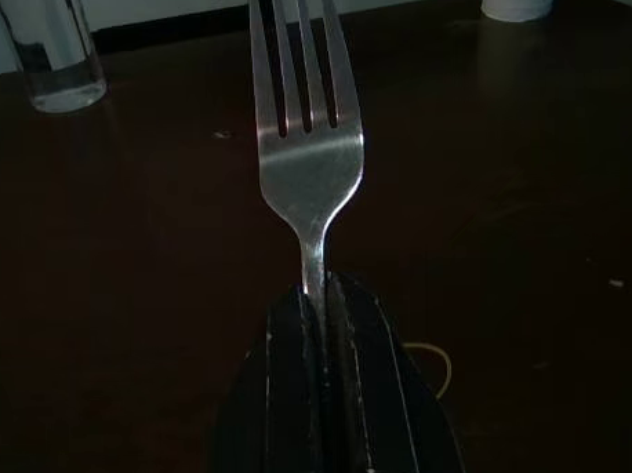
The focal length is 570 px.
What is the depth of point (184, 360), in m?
0.26
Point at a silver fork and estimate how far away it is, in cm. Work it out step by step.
Position in the image: (311, 168)
Edges: (258, 152), (362, 146)
Apparent size = sqrt((362 - 258)**2 + (152 - 146)**2) = 104 px
Actual size ~ 2.2 cm
Depth = focal length * actual size / apparent size = 570 * 2.2 / 104 = 12.1 cm
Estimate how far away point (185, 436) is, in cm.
23.2
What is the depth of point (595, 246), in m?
0.30
